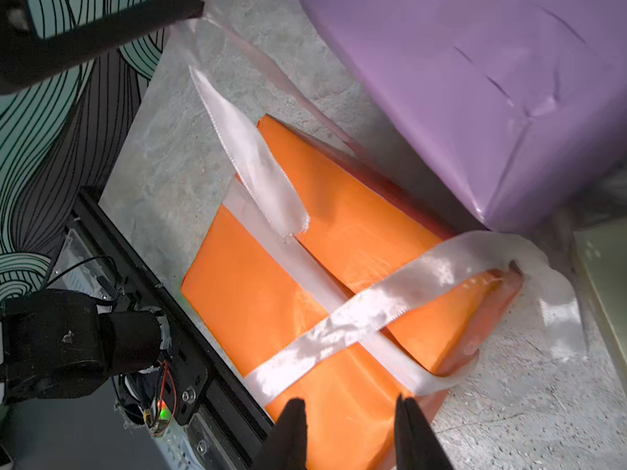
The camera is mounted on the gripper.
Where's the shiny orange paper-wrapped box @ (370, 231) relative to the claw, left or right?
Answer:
Right.
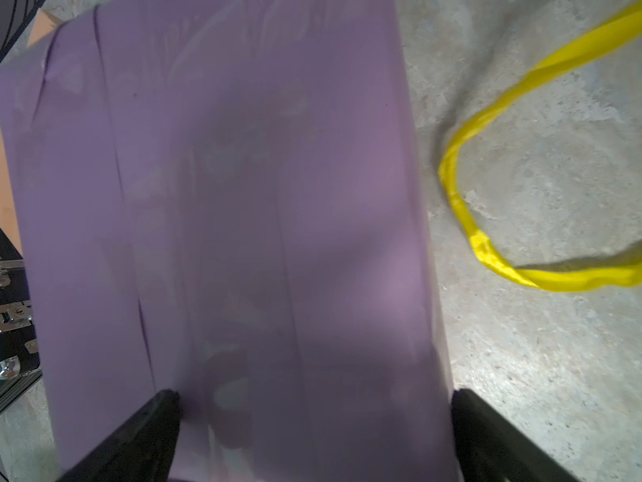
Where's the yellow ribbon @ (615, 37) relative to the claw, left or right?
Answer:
Right.
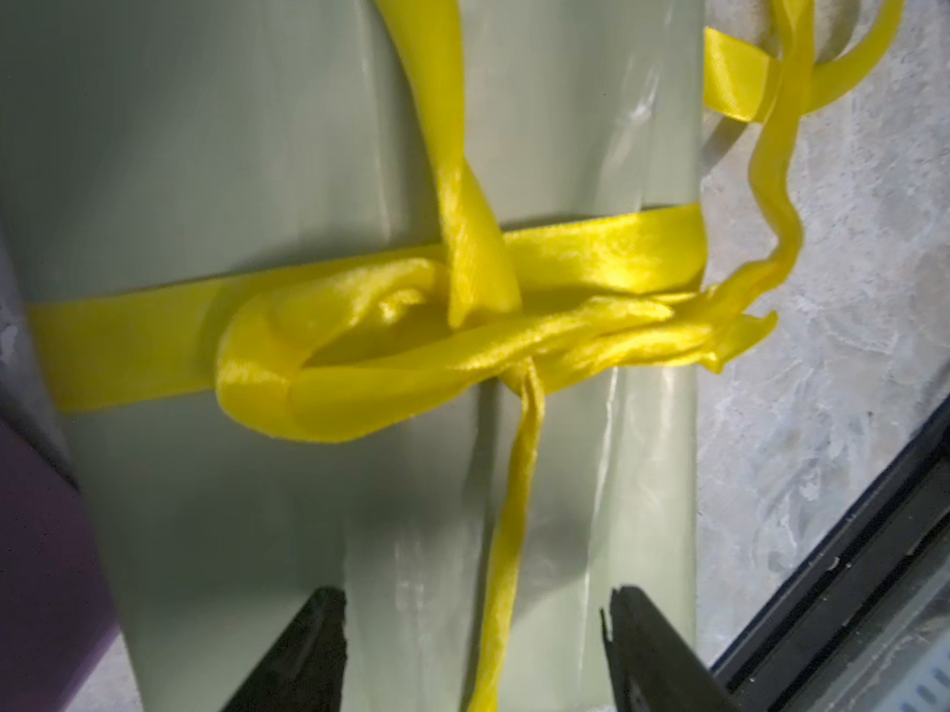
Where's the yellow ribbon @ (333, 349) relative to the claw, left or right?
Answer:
Left.
